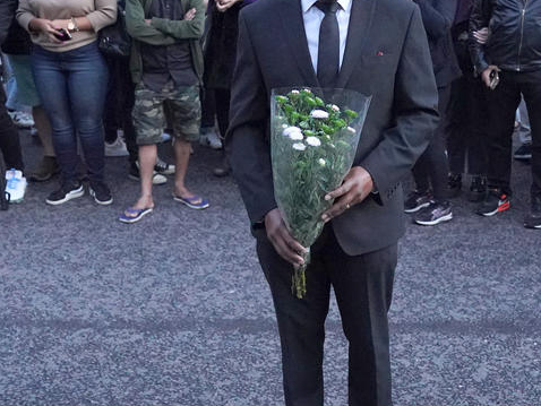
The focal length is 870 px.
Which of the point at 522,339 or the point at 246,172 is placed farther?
the point at 522,339

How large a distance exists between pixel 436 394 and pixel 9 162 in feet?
14.6

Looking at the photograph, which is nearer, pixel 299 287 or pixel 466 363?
pixel 299 287

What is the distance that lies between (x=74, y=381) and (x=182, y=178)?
280cm

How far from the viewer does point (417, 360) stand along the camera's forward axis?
445 cm

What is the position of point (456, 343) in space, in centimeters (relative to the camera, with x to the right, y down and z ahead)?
(100, 75, 462)

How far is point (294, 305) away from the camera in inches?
127

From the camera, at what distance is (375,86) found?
2.93 m

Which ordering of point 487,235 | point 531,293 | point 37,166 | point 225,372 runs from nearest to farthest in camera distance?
point 225,372 → point 531,293 → point 487,235 → point 37,166

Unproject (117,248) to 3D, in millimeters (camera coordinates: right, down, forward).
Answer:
(-1057, 315, 6080)

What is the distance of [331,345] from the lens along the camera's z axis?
466cm

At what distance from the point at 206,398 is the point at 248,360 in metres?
0.41

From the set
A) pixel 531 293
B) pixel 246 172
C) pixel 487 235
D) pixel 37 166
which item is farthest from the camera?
pixel 37 166

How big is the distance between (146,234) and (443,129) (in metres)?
2.39

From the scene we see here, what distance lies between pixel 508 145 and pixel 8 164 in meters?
4.01

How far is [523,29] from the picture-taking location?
5.89 metres

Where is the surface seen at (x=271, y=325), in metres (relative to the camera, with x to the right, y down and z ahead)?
(0.00, 0.68, 4.86)

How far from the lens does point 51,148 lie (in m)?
7.58

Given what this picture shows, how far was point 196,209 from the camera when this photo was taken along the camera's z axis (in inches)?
267

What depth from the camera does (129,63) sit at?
269 inches

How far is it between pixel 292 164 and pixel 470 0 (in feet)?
14.3

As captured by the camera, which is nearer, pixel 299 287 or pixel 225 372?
pixel 299 287

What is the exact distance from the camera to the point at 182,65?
658 centimetres
